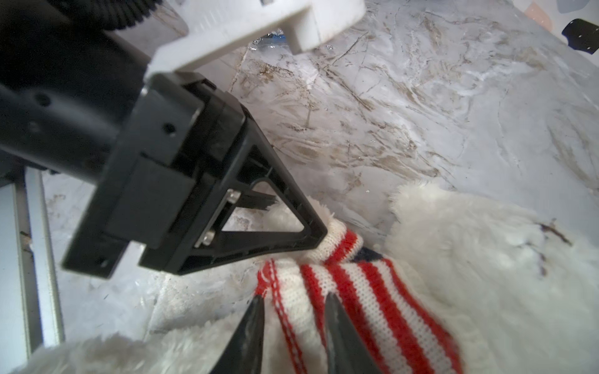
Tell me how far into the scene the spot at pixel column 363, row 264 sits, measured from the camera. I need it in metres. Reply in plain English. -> 0.117 metres from the camera.
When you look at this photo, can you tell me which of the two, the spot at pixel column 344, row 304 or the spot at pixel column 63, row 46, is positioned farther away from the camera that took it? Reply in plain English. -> the spot at pixel column 344, row 304
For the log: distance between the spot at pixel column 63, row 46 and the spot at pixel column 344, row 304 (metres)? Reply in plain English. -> Approximately 0.141 metres.
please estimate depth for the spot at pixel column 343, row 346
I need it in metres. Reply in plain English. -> The spot at pixel column 343, row 346 sits about 0.065 metres away.
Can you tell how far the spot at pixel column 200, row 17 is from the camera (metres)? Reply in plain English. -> It's 0.074 metres away.
